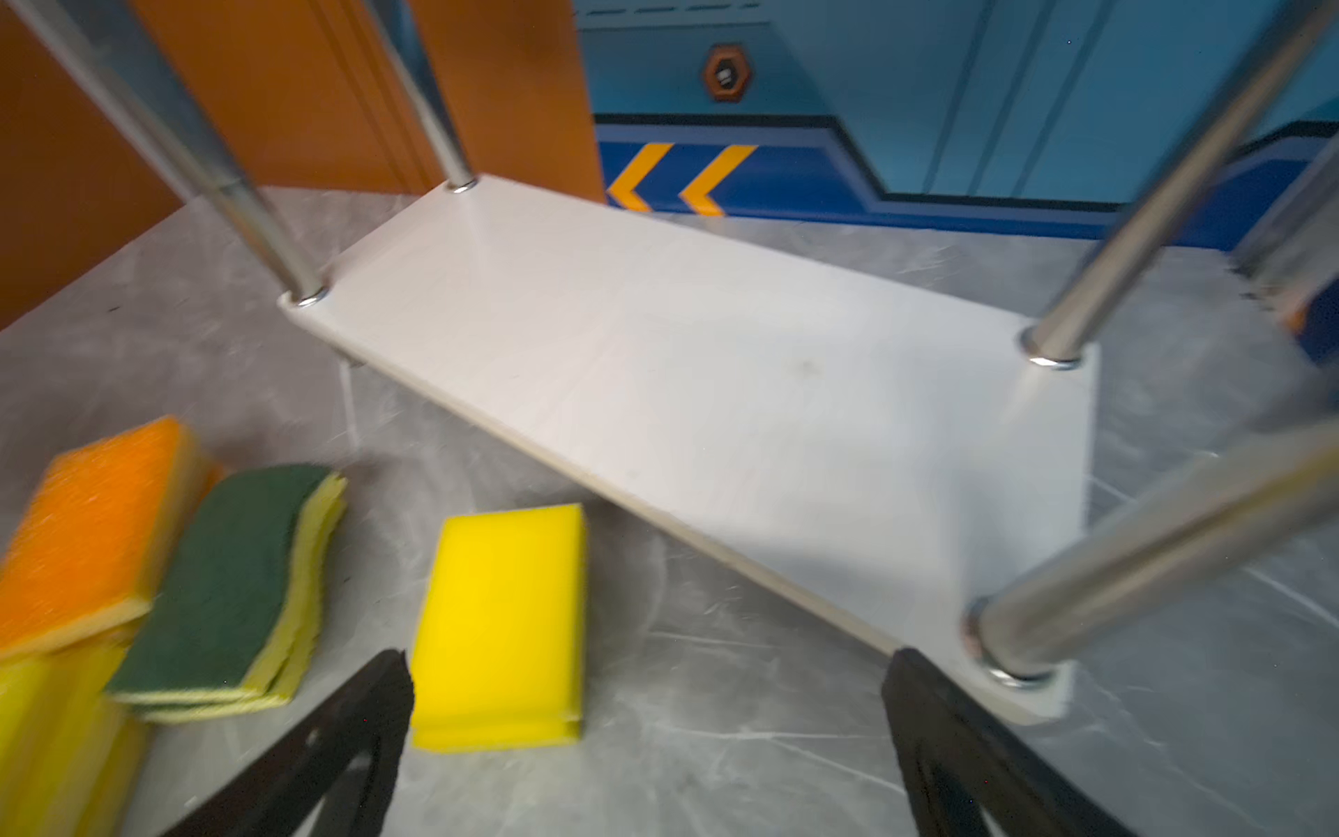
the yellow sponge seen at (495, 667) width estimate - 7.4 centimeters
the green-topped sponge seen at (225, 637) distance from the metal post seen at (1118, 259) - 43.5 centimeters
